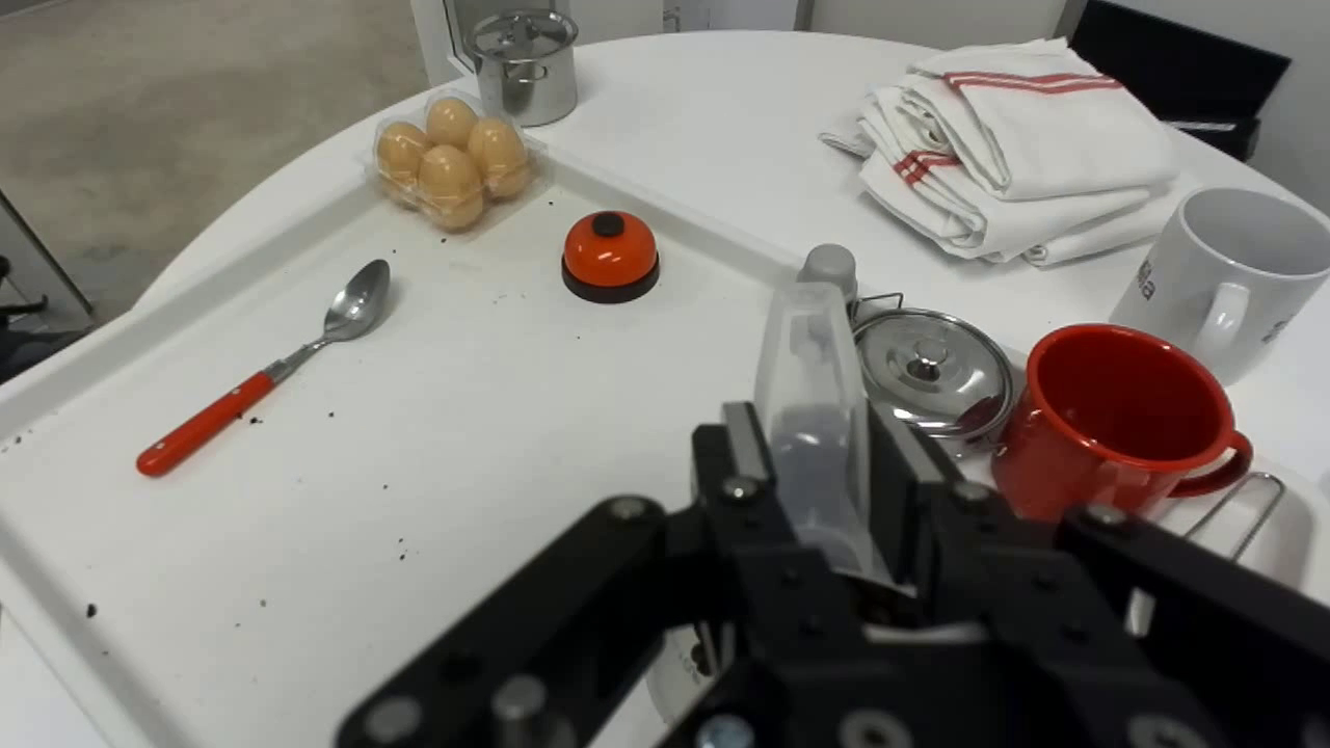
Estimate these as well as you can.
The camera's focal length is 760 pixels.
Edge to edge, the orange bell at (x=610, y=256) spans 0.065 meters.
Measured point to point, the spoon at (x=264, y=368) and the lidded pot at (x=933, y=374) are 0.417 meters apart.
